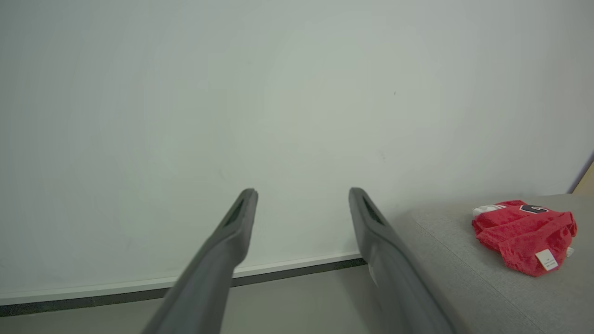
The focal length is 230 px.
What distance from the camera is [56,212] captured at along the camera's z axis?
435 millimetres

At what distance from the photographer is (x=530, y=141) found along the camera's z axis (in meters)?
0.826

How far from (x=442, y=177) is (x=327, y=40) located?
607mm

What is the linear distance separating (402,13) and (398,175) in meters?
0.424

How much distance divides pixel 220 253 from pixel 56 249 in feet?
2.133

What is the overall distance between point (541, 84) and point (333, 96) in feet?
2.512

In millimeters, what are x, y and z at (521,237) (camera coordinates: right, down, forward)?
(412, 113, 395)

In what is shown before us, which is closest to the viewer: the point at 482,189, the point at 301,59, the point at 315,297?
the point at 301,59

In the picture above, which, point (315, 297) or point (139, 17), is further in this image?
point (315, 297)

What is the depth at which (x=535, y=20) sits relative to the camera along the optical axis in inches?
23.22

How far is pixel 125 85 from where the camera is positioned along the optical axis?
1.273 ft

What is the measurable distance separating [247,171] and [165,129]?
18.8 cm

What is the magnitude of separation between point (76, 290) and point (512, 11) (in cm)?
132.2

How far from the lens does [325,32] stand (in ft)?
1.491

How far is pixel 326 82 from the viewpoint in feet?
1.644

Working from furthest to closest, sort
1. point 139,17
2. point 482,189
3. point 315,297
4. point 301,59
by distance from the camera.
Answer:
point 482,189 → point 315,297 → point 301,59 → point 139,17

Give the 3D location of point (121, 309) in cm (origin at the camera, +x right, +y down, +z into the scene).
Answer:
(-45.6, 34.7, 56.0)

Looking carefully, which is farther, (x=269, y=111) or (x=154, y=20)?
(x=269, y=111)

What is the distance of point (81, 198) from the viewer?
1.443ft

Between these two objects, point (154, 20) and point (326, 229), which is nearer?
point (154, 20)

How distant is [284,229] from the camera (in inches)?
25.53

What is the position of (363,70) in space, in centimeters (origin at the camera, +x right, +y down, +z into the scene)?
(15.2, -24.3, 51.5)

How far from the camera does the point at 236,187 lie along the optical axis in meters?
0.540
